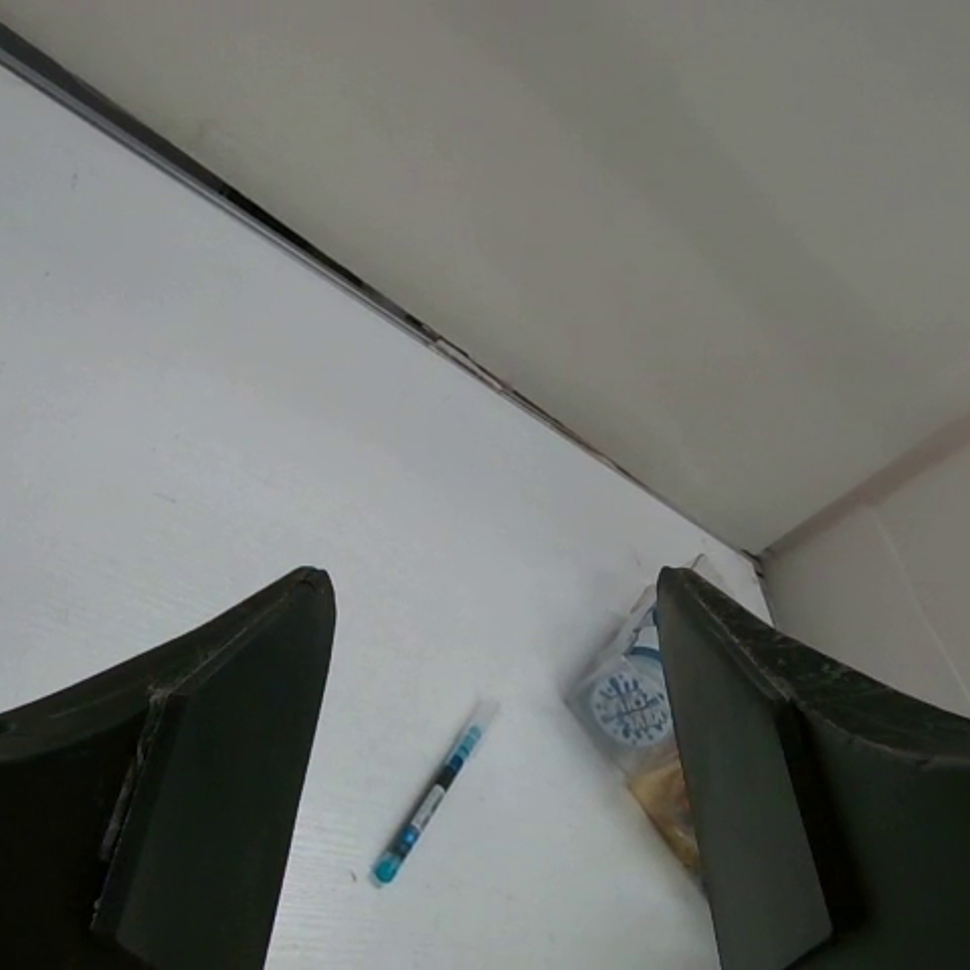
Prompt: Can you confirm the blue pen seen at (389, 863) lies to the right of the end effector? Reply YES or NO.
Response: NO

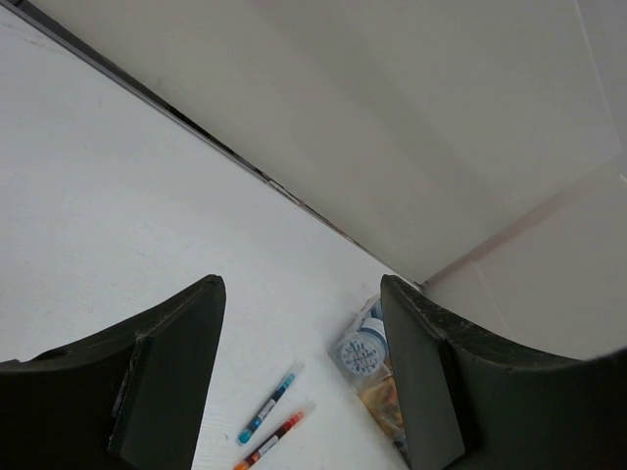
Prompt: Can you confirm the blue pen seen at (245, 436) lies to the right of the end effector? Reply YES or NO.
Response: NO

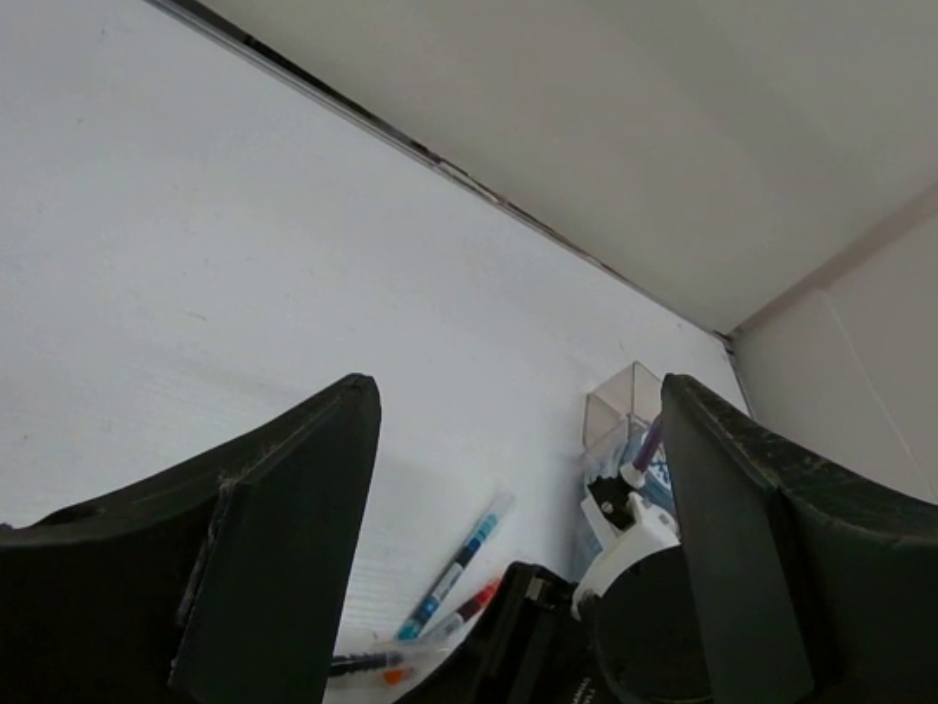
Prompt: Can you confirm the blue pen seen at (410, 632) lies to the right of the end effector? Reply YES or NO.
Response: NO

